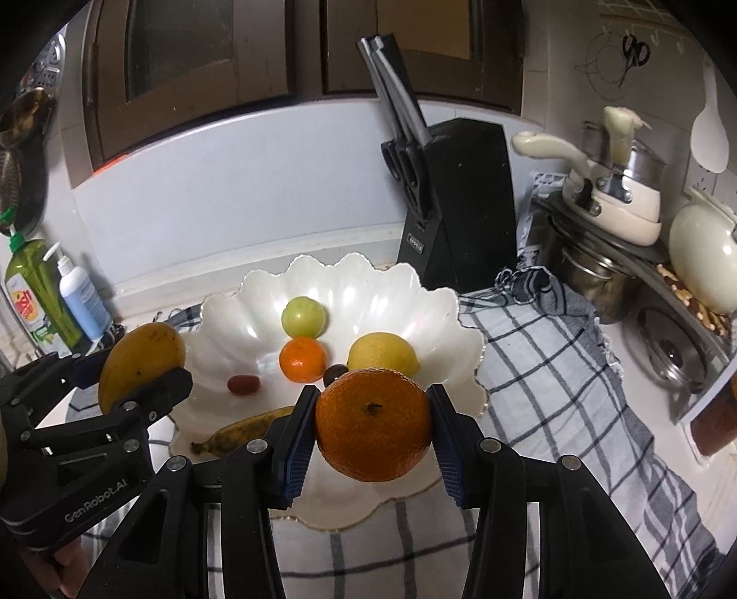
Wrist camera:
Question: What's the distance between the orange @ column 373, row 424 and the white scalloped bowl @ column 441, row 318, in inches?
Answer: It comes to 8 inches.

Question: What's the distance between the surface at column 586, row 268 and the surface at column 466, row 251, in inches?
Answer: It comes to 7 inches.

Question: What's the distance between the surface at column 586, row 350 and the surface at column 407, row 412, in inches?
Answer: It comes to 13 inches.

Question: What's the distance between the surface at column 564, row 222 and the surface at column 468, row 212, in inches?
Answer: It comes to 7 inches.

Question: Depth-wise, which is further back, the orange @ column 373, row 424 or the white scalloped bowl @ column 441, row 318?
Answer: The white scalloped bowl, I'd say.

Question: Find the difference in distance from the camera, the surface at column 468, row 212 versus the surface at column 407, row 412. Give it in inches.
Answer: 8 inches more distance.

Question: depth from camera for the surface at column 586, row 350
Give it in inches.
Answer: It's roughly 11 inches from the lens.

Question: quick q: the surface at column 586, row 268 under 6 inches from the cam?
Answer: No.

